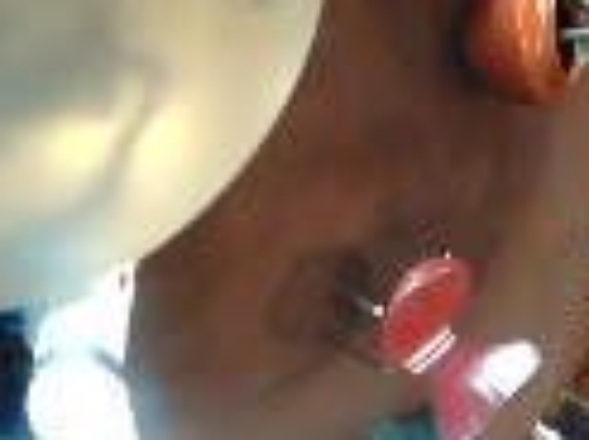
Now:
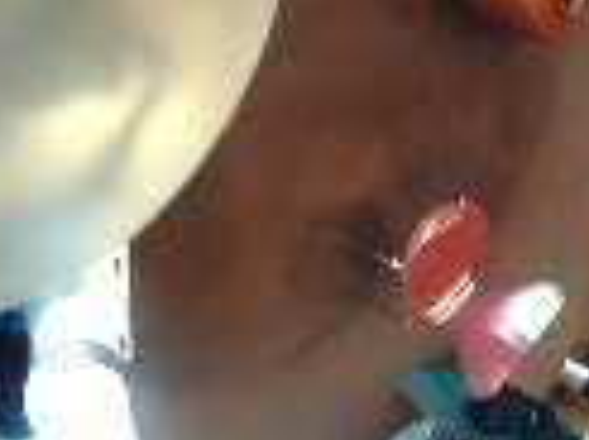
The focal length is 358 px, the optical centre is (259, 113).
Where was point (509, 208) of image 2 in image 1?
[493, 268]
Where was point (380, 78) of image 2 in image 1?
[380, 129]
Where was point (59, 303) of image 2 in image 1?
[64, 309]
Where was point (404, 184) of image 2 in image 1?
[394, 234]
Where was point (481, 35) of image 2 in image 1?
[480, 96]
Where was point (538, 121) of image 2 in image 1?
[528, 184]
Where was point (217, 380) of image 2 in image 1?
[186, 411]
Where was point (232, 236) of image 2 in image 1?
[219, 268]
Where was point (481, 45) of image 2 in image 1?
[479, 106]
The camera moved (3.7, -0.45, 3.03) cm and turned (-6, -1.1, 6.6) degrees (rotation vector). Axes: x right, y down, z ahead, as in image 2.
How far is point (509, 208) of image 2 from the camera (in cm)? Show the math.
Match in image 1: (493, 268)
Lens distortion: too large to triangulate
Depth by eye ~ 193.4 cm
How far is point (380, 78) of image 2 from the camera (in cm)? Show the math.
Match in image 1: (380, 129)
Lens distortion: small
Corrected for the turn = (380, 129) rotated by (6, 1.1, -6.6) degrees = (387, 77)
Shift in x = 387 - 380 = 7 px, too small to triangulate
Depth by eye ~ 140.2 cm
